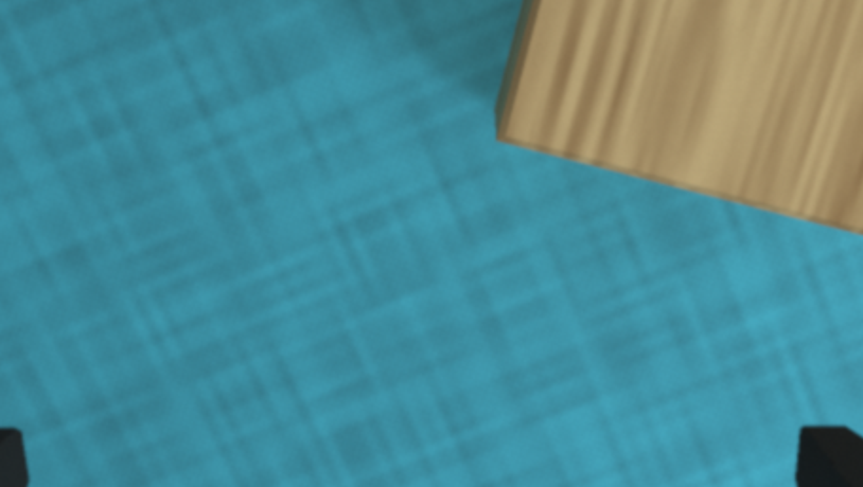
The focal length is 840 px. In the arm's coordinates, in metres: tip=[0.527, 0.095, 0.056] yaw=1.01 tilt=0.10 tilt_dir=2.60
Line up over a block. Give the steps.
Block: pixel (744, 10)
Where the gripper would land: (442, 289)
Offset right in the picture ≈ 0.045 m
Offset up in the picture ≈ 0.056 m
Picture right, in the arm's axes = (cos(yaw), sin(yaw)) = (cos(1.01), sin(1.01)) = (0.532, 0.847)
Picture up, in the arm's axes = (-sin(yaw), cos(yaw)) = (-0.847, 0.532)
Move = offset right · picture right + offset up · picture up = 0.045 · (0.532, 0.847) + 0.056 · (-0.847, 0.532) = (-0.023, 0.068) m
Target = tip + move = (0.527, 0.095) + (-0.023, 0.068) = (0.504, 0.163) m
Length of the move = √((-0.023)² + 0.068²) = 0.072 m
Lined up before moving (within 0.02 m)? 0.072 ≥ 0.02, so no
